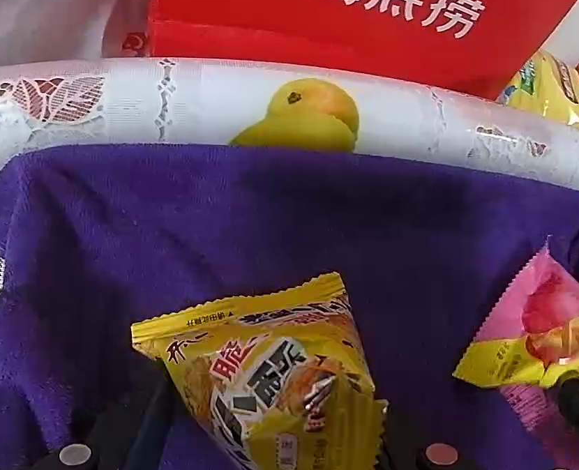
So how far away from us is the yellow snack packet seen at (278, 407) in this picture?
8.1 cm

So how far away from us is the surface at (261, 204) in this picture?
18.0 cm

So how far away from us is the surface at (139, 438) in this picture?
7.5 cm

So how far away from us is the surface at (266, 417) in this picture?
8.2 cm

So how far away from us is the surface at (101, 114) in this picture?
14.4 cm

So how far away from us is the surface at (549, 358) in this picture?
15.8 cm

